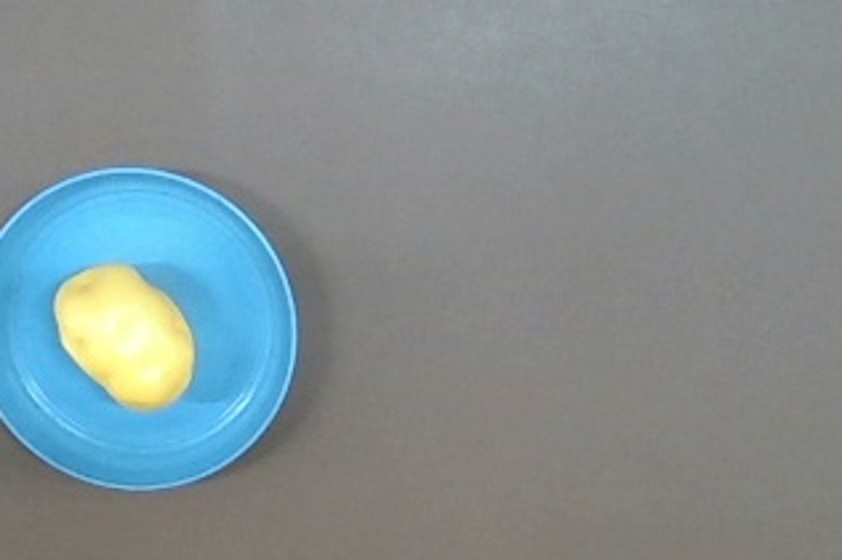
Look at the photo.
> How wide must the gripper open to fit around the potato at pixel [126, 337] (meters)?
0.065
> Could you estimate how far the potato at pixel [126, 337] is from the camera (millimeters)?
576
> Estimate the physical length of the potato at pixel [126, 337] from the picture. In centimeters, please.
9.1
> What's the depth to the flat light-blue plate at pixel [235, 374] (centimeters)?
63.1
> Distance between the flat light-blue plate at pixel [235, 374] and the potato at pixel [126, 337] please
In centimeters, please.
8.3
